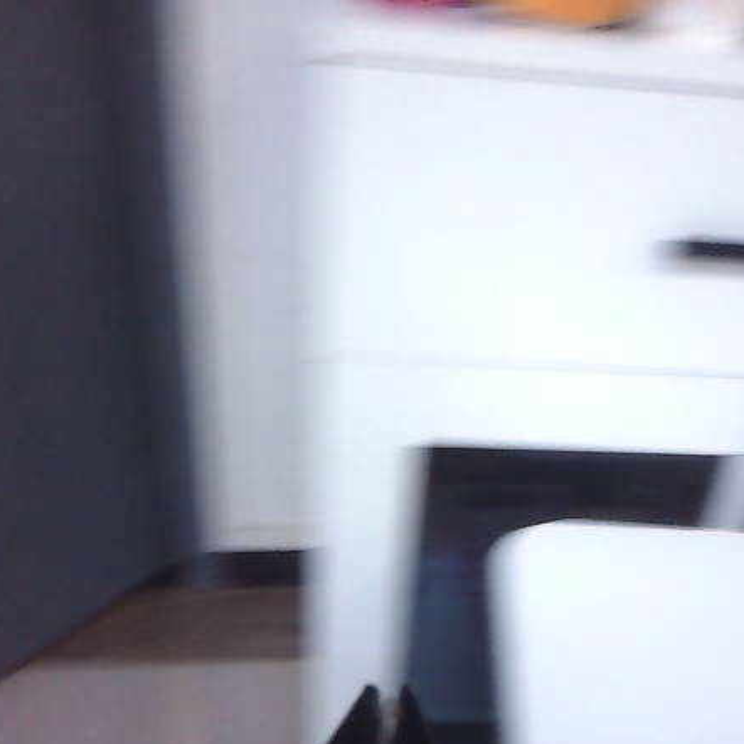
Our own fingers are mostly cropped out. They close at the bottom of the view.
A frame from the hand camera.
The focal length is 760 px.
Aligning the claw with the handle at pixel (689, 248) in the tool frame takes 150 millimetres right and 69 millimetres down.
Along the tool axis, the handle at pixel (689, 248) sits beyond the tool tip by 412 millimetres.
